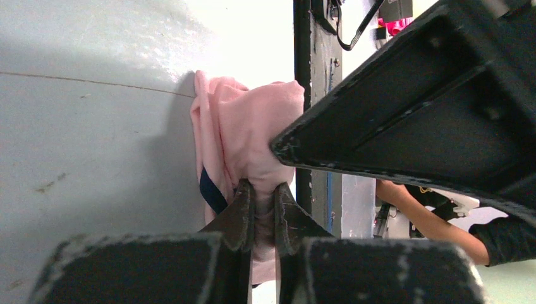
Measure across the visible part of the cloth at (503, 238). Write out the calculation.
True size ≈ 10.6 cm
Edge pixels: (500, 218), (507, 262)
Size in pixels = sqrt((507 - 500)^2 + (262 - 218)^2) = 45 px
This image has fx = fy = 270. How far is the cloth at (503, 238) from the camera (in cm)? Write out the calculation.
Distance from the camera = focal length * true size / size in pixels = 270 * 10.6 / 45 = 63.6 cm
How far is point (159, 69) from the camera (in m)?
0.11
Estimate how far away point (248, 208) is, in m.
0.10
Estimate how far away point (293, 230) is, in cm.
8.1
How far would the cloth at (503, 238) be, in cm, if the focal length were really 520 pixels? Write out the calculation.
Distance from the camera = focal length * true size / size in pixels = 520 * 10.6 / 45 = 122.5 cm
